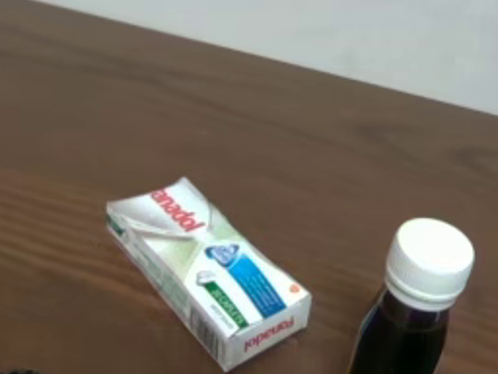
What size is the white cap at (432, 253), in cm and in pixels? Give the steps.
True span ~ 3.3 cm
Edge pixels: (413, 307), (444, 223)
Span in the image = sqrt((444 - 413)**2 + (307 - 223)**2) = 90 px
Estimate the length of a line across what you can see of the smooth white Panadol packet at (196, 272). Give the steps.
True span ~ 4.8 cm
Edge pixels: (166, 298), (240, 236)
Span in the image = sqrt((240 - 166)**2 + (298 - 236)**2) = 97 px
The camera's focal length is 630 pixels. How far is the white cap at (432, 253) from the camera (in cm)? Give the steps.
Depth = focal length * true span / span in the image = 630 * 3.3 / 90 = 23.1 cm
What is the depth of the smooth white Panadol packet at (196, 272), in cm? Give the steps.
Depth = focal length * true span / span in the image = 630 * 4.8 / 97 = 31.2 cm
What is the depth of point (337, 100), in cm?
57.2
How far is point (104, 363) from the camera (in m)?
0.289
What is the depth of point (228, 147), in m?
0.469
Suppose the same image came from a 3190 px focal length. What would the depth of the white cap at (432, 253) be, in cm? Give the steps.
Depth = focal length * true span / span in the image = 3190 * 3.3 / 90 = 117.0 cm
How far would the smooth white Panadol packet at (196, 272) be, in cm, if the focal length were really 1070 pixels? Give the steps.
Depth = focal length * true span / span in the image = 1070 * 4.8 / 97 = 52.9 cm
